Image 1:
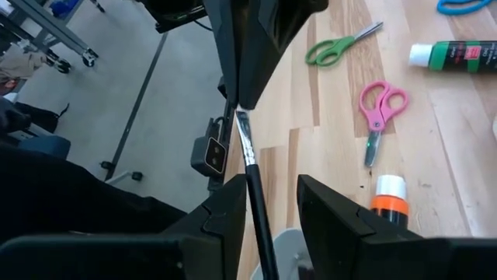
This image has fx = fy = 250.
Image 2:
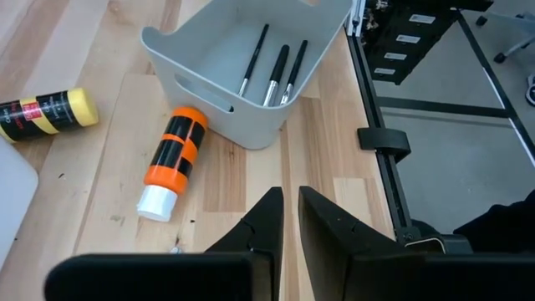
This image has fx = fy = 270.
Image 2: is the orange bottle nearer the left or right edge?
left

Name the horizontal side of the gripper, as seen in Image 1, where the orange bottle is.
right

